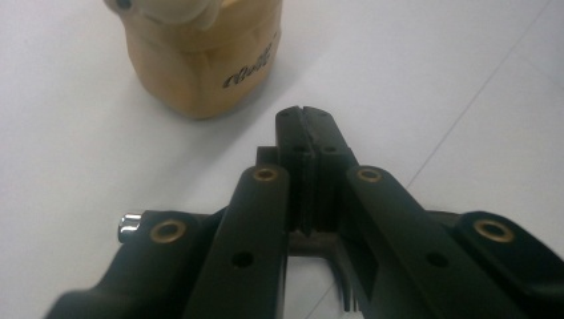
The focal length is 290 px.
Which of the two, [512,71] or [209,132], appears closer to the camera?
[209,132]

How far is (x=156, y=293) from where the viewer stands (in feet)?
0.160

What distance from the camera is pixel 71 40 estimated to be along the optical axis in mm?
177

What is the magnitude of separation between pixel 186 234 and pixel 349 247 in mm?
44

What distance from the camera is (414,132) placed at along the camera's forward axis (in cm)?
18.9

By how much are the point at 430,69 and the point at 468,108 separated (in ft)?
0.124

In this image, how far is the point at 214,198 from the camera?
0.161 meters

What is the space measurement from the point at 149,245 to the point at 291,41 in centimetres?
17.3

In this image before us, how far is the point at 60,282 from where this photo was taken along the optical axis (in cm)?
14.0

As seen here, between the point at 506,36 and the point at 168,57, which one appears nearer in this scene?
the point at 168,57

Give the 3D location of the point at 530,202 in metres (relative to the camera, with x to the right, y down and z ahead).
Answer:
(0.160, 0.028, 0.185)

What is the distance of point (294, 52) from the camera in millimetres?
195

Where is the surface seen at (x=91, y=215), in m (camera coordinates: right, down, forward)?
(-0.100, 0.029, 0.150)

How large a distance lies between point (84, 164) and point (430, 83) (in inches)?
8.83

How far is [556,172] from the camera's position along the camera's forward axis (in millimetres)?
194

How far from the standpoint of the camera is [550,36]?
230 millimetres

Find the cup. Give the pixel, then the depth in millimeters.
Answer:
[206,63], 125 millimeters
